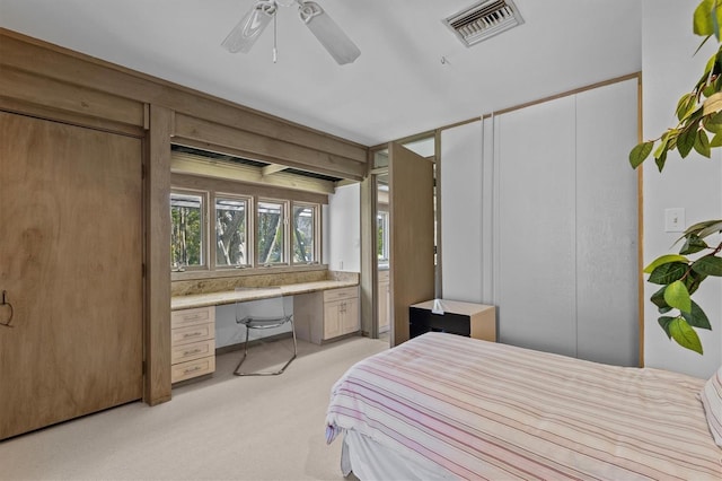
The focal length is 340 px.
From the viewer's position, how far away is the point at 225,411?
8.43 feet

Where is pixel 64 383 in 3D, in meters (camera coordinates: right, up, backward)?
(-2.08, -1.00, -2.37)

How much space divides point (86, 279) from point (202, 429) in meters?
1.38

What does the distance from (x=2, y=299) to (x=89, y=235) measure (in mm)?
605

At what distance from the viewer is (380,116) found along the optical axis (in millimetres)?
3455

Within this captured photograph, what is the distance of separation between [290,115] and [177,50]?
124 centimetres

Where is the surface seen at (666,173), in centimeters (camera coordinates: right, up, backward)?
(159, 35, -175)

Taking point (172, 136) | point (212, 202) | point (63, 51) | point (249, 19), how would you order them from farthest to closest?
1. point (212, 202)
2. point (172, 136)
3. point (63, 51)
4. point (249, 19)

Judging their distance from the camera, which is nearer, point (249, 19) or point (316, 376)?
point (249, 19)

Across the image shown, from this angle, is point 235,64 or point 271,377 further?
point 271,377

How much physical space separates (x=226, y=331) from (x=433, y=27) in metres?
3.68

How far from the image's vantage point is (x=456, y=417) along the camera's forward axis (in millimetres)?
1380

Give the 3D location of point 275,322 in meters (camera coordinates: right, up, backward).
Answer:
(-0.93, -0.90, -3.70)

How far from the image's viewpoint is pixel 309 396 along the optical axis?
2.82 metres

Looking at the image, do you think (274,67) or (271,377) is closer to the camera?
(274,67)

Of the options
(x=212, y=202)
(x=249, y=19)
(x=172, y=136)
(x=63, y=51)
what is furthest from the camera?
(x=212, y=202)

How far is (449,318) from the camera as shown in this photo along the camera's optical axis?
3021mm

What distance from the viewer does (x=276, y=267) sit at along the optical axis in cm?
462

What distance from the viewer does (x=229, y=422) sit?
7.91 ft

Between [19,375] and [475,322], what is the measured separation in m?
3.31

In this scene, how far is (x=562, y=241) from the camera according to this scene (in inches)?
114

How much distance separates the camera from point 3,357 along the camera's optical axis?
2.15 metres

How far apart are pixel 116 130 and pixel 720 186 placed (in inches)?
149
